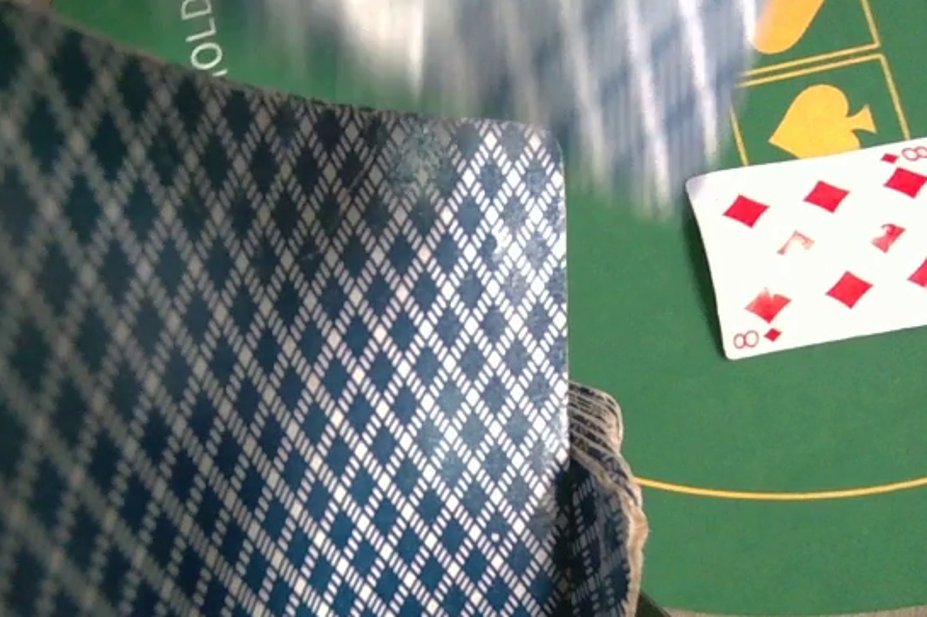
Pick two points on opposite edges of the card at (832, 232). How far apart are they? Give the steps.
Physical span ≈ 5.9 cm
Edges: (819, 158), (852, 337)
Apparent span = √((852 - 819)² + (337 - 158)²) = 182 px
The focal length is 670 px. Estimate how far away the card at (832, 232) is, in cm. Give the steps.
Depth = focal length · physical span / apparent span = 670 · 5.9 / 182 = 21.7 cm
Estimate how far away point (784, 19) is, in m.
0.223
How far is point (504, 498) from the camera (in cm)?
6.1
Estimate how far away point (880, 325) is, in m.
0.209
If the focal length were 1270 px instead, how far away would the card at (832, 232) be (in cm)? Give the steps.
Depth = focal length · physical span / apparent span = 1270 · 5.9 / 182 = 41.2 cm
